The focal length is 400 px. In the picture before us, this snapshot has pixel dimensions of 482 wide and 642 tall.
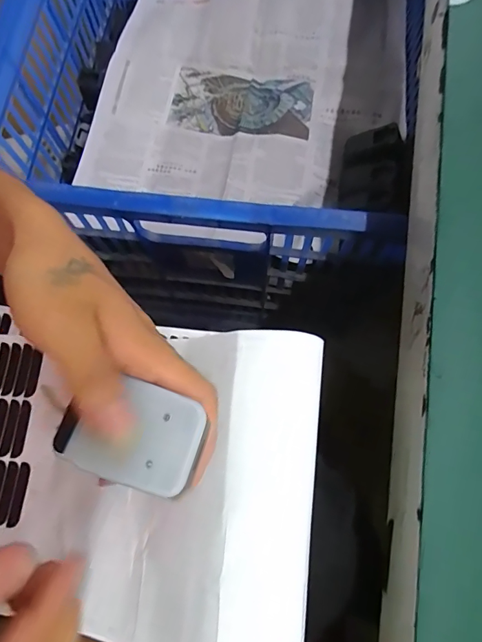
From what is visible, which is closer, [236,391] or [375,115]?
[236,391]

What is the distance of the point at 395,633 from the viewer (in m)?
0.20

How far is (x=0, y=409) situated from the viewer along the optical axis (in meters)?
0.27

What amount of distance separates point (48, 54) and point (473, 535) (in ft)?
2.00

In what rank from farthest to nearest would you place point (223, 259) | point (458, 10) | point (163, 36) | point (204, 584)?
point (163, 36), point (223, 259), point (458, 10), point (204, 584)

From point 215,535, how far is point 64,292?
0.442 feet

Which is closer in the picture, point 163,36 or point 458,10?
point 458,10

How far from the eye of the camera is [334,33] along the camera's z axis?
53.5 centimetres

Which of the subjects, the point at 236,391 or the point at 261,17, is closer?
the point at 236,391

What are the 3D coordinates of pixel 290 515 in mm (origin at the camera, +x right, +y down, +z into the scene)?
(25, 98, 204)

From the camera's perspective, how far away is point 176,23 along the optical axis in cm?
56.3

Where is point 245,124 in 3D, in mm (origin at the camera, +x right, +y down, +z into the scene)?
(6, -247, 506)

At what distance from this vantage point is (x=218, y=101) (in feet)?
1.71

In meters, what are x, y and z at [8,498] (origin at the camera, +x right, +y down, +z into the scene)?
(-0.146, 0.111, 0.252)

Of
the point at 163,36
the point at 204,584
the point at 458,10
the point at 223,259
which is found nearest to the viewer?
the point at 204,584

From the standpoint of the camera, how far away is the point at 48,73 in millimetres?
483

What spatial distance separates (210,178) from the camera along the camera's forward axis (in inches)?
19.24

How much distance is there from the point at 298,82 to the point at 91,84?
0.28 meters

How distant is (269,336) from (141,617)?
0.527ft

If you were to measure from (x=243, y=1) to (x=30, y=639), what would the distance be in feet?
2.33

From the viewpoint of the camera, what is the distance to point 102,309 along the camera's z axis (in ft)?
0.61

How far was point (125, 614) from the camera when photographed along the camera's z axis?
0.21 meters

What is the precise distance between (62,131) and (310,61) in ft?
1.10
